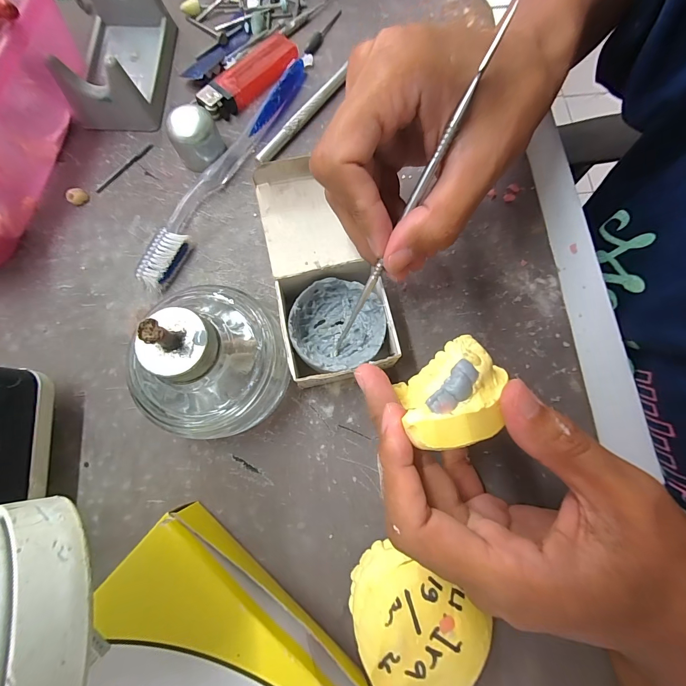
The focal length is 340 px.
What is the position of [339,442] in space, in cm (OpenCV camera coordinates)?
(-0.2, 5.5, 18.9)

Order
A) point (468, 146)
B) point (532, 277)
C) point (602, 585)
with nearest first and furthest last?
1. point (602, 585)
2. point (468, 146)
3. point (532, 277)

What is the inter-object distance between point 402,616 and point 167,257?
0.711 ft

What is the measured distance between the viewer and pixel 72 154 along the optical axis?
23.3 cm

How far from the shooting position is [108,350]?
0.201 meters

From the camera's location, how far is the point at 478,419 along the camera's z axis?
125mm

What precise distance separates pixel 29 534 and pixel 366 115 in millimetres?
160

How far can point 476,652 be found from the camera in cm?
14.1

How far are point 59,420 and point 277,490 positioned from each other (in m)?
0.128

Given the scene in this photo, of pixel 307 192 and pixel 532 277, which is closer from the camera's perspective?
pixel 307 192

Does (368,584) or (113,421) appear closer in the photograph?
(368,584)

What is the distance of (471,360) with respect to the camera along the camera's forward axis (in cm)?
13.7

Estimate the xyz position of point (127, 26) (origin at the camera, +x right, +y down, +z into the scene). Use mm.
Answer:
(-158, -231, 249)

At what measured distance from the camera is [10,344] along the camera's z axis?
0.201m

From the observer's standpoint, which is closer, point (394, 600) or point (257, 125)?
point (394, 600)

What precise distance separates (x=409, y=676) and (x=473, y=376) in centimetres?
12.3

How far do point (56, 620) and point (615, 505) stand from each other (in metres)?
0.163

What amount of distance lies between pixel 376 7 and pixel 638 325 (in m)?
0.298

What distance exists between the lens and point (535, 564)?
0.109 metres

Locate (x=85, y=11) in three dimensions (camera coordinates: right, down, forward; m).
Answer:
(-0.199, -0.255, 0.262)

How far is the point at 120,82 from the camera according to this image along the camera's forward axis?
0.685ft

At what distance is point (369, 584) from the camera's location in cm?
15.5

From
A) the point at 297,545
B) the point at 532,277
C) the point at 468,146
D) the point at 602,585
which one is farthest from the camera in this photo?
the point at 532,277
